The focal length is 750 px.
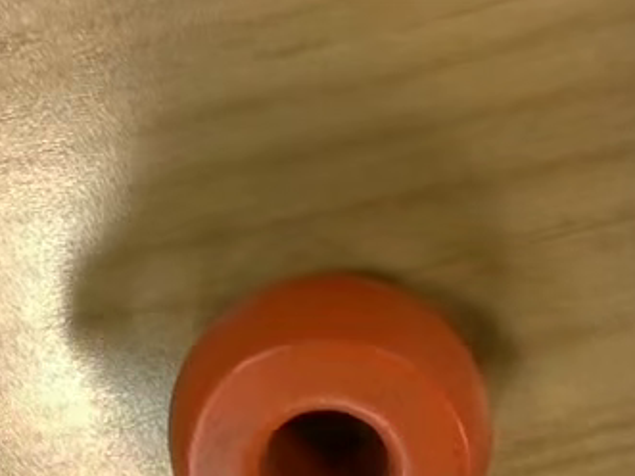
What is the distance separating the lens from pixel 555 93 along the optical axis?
0.101 m

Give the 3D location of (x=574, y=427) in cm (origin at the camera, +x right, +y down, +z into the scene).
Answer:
(4.0, 2.9, 11.7)

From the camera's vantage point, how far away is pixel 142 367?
118mm

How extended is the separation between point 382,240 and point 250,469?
0.036 meters

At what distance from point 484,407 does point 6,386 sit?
0.242 feet

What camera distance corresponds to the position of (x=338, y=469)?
0.355 ft

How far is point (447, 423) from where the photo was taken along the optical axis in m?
0.095

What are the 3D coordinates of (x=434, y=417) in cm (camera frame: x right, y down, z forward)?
(1.5, 2.2, 9.5)

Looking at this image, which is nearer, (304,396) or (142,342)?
(304,396)

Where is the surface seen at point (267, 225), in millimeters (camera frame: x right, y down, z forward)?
(-7, -2, 110)

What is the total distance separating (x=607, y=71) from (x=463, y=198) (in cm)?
2.6

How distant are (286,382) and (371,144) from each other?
3.4 centimetres

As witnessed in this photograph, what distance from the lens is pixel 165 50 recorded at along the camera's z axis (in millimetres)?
102

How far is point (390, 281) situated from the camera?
0.111 meters

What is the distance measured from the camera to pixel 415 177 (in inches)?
4.18

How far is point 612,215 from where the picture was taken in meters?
0.106

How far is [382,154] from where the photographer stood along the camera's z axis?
105 mm

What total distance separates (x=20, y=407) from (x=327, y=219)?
0.190 feet

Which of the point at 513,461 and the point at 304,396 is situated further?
the point at 513,461

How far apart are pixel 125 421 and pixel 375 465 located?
4.2cm
